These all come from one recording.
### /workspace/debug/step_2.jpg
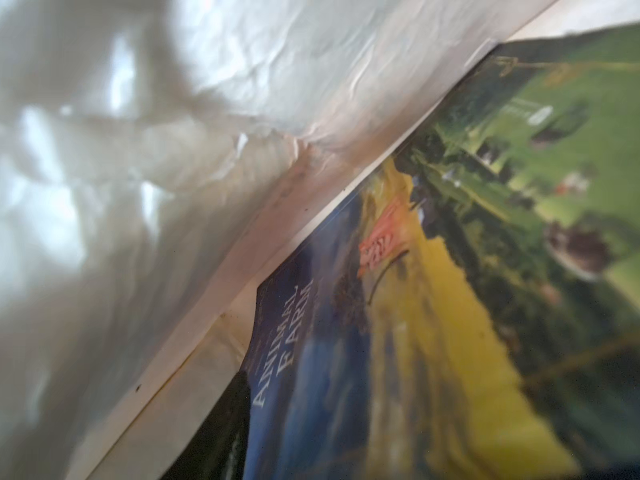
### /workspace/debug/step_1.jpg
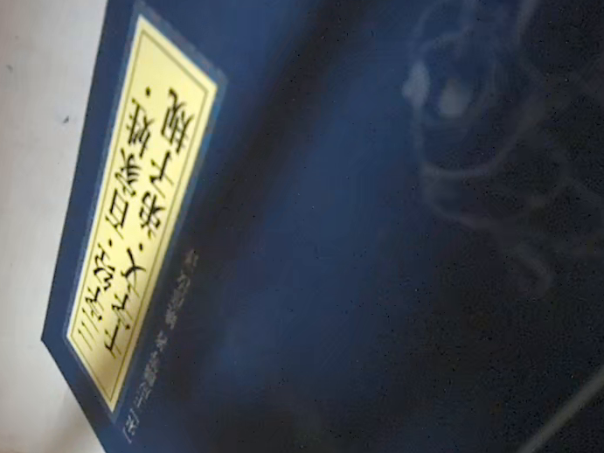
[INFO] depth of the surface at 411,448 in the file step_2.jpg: 65 millimetres.
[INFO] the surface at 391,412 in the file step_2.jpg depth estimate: 75 millimetres.
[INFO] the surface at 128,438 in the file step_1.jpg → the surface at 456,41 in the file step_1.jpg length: 103 millimetres.
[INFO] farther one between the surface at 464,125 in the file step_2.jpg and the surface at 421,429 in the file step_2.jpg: The surface at 464,125 in the file step_2.jpg.
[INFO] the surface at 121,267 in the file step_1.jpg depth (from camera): 125 millimetres.
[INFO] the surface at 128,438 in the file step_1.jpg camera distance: 131 millimetres.
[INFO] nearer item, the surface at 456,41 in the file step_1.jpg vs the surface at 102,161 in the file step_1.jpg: The surface at 456,41 in the file step_1.jpg.
